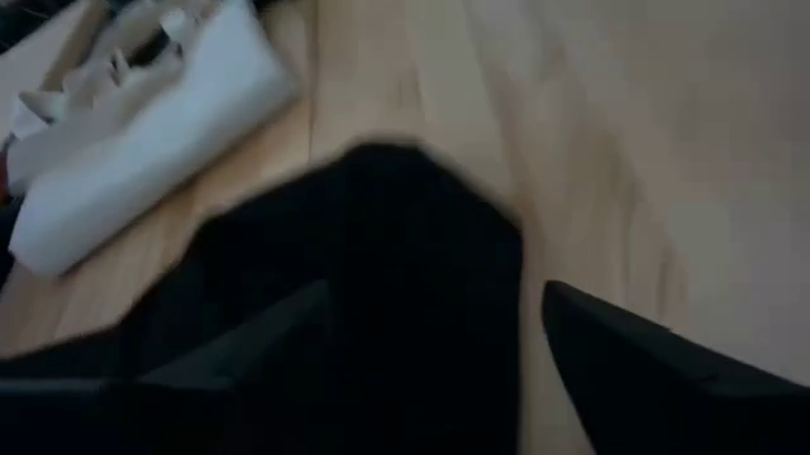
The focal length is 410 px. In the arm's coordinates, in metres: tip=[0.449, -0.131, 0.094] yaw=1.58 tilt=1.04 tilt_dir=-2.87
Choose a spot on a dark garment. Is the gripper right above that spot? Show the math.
Dark garment: pixel (319, 340)
Going straight down, the gripper lands at: (513, 385)
Gap right in the image ≈ -0.023 m
Gap up in the image ≈ -0.015 m (as if seen from straight overhead; perspective puts the point's pixel above the landing spot)
Image right, in the arm's axes = (cos(yaw), sin(yaw)) = (cos(1.58), sin(1.58)) = (-0.009, 1.000)
Image up, in the arm's axes = (-sin(yaw), cos(yaw)) = (-1.000, -0.009)
Move = gap right · image right + gap up · image up = -0.023 · (-0.009, 1.000) + (-0.015) · (-1.000, -0.009) = (0.015, -0.023) m
Goal = tip + move = (0.449, -0.131) + (0.015, -0.023) = (0.464, -0.154) m
Distance to move = √(0.015² + (-0.023)²) = 0.027 m
Lined up (within 0.02 m)? 0.027 ≥ 0.02, so no
